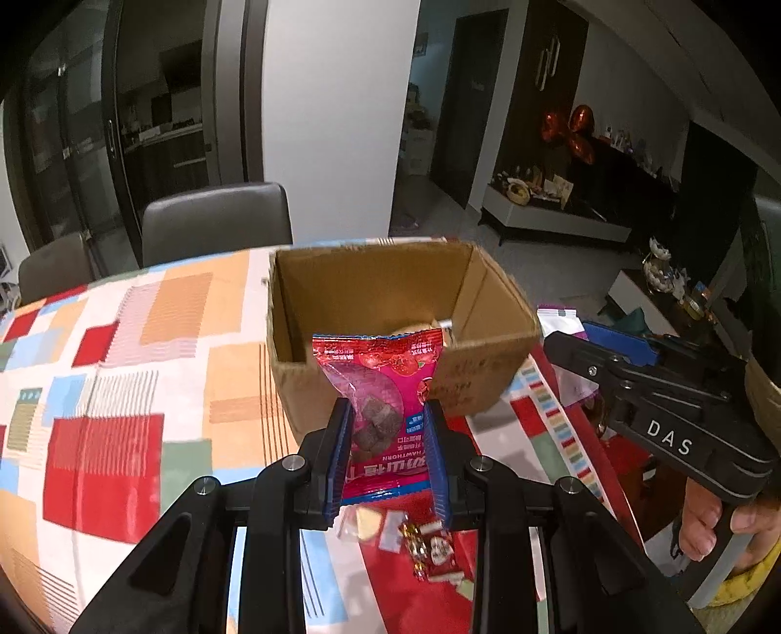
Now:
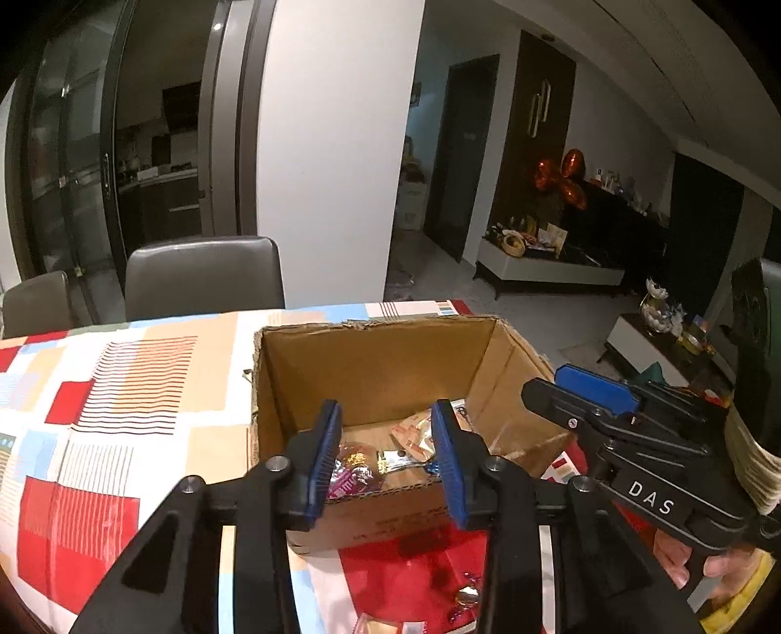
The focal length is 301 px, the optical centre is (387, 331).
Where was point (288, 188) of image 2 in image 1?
[293, 136]
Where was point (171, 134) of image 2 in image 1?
[171, 94]
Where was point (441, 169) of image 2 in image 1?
[447, 118]
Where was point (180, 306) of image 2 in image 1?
[195, 249]
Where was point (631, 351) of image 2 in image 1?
[630, 307]
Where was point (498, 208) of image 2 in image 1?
[504, 156]
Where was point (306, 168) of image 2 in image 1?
[311, 118]
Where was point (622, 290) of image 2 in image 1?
[627, 248]
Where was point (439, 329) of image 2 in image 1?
[424, 253]
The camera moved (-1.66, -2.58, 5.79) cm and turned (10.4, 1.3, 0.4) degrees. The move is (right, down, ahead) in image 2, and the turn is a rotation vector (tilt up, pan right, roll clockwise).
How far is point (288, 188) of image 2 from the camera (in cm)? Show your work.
Same point in image 1: (293, 136)
Lens distortion: too large to triangulate
Depth by eye ~ 106.9 cm
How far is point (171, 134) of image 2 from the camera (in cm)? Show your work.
Same point in image 1: (171, 94)
Lens distortion: too large to triangulate
Depth by eye ~ 218.1 cm
